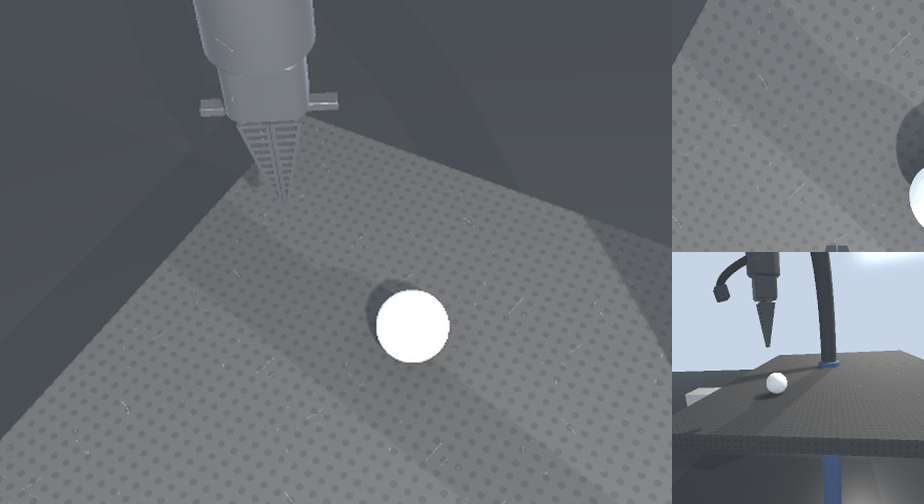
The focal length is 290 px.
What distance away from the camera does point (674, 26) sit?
40.36 inches

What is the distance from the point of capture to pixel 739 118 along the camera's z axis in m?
0.24

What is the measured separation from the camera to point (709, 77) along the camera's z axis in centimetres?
23.4

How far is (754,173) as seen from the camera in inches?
10.06

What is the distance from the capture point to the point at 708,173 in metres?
0.26

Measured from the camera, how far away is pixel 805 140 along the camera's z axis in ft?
0.80
